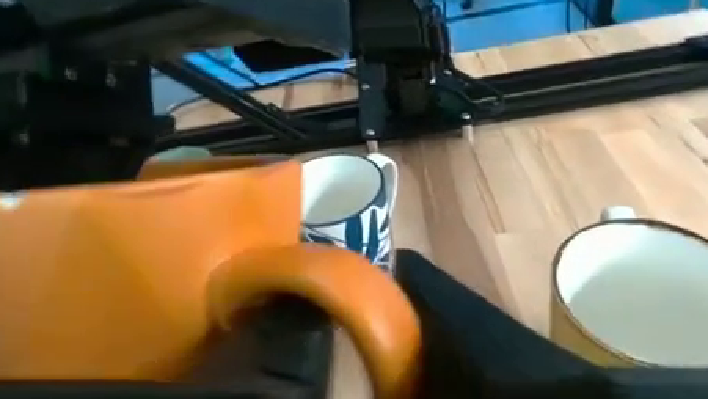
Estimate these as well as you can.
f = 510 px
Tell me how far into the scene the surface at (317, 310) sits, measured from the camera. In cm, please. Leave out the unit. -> 7.6
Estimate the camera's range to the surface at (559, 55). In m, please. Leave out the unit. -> 0.666
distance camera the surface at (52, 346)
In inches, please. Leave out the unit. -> 2.9
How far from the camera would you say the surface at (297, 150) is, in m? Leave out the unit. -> 0.604
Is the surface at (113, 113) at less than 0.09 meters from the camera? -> no
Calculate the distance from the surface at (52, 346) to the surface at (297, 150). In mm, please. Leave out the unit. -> 537
